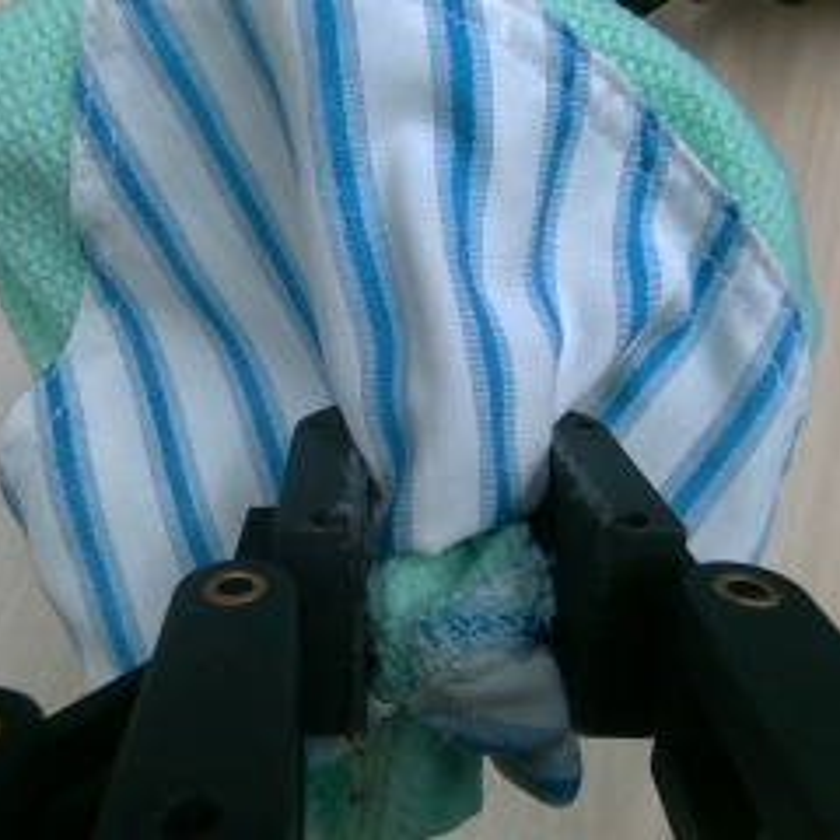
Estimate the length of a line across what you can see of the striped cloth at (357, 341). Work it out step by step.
Actual span ≈ 10.2 cm
Edge pixels: (71, 341), (803, 341)
Apparent span = 803 - 71 = 732 px
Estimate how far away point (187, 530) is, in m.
0.102
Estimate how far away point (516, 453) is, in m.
0.090
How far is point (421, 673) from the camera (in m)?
0.086
